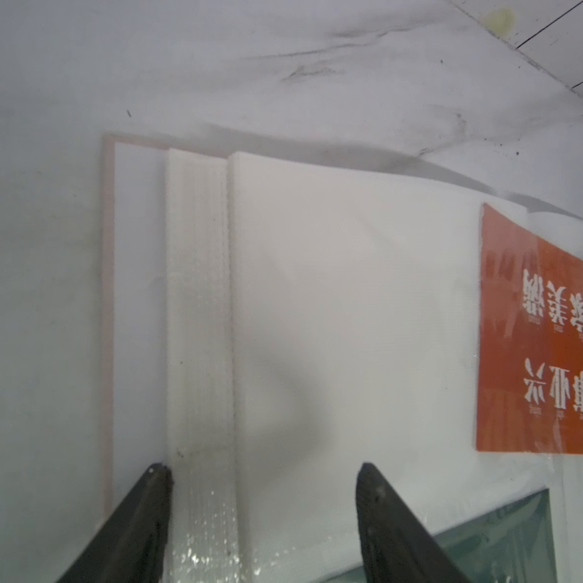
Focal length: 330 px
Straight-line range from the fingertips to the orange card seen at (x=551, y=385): 16.6cm.
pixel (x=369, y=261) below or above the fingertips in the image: Above.
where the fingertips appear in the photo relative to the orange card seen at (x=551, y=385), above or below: Below.
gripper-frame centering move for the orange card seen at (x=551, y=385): 15.0cm to the right and 2.6cm down.
